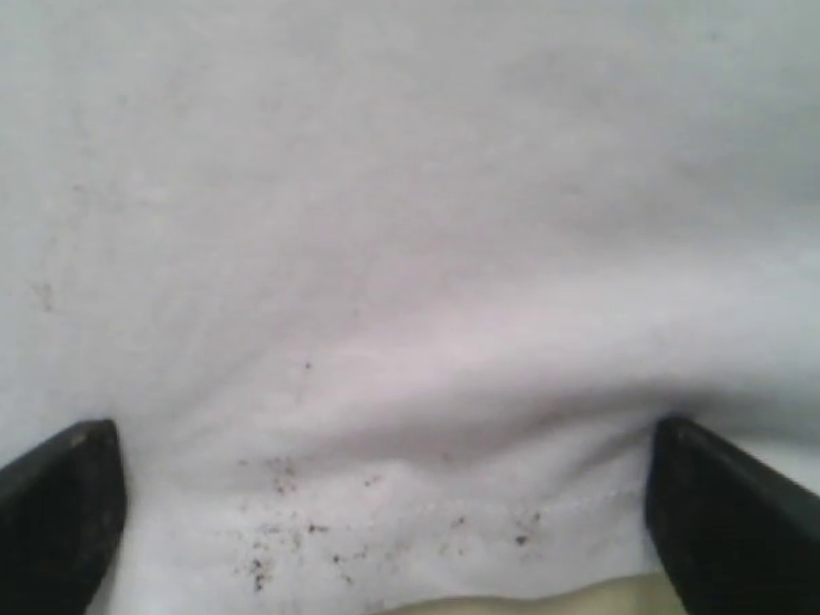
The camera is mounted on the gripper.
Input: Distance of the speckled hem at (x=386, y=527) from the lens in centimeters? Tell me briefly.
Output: Somewhere near 11.8cm.
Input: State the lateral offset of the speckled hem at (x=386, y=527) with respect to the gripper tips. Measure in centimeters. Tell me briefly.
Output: I'd say 0.1cm to the left.
